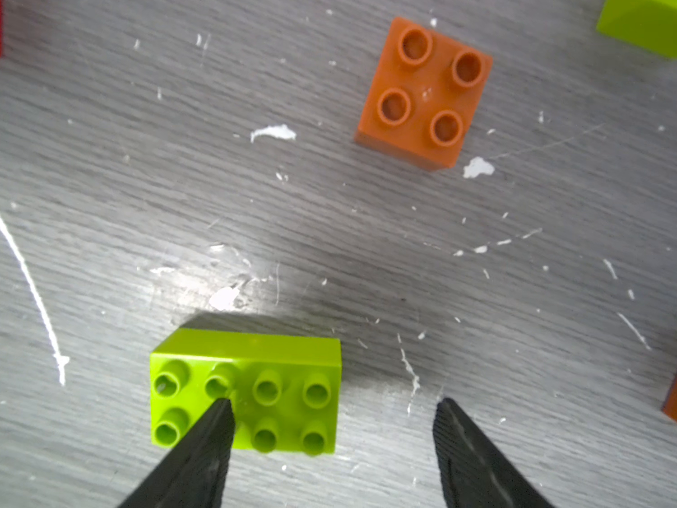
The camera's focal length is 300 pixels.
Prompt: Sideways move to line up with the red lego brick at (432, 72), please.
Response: right: 1.0 in

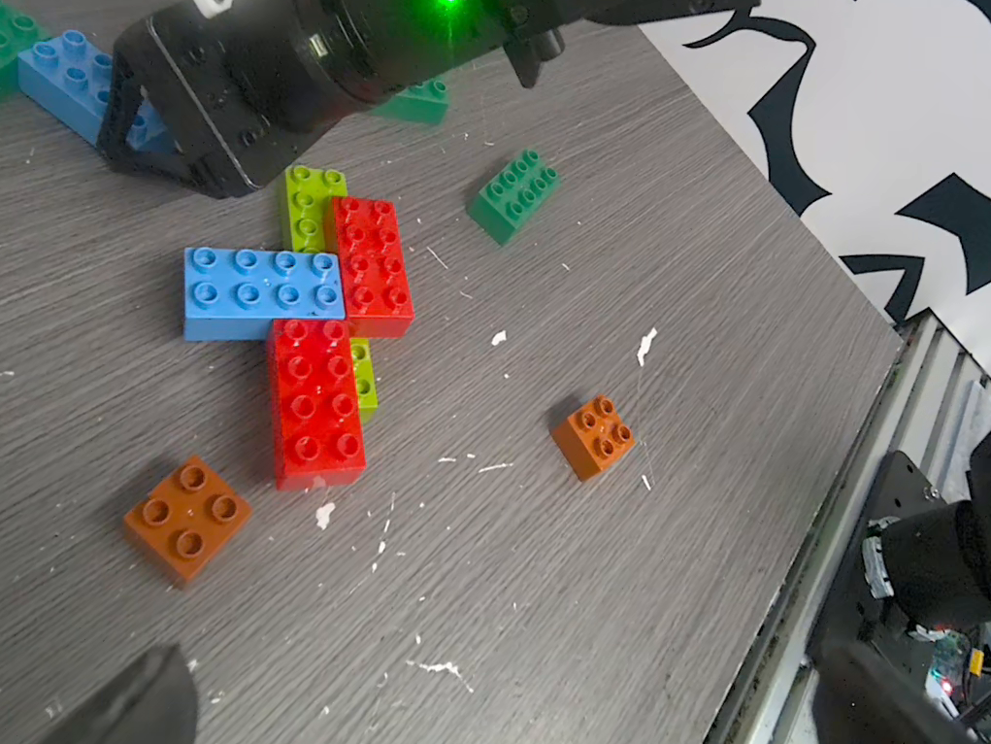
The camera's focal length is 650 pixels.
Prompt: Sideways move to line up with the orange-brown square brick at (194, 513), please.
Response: left: 4.3 in

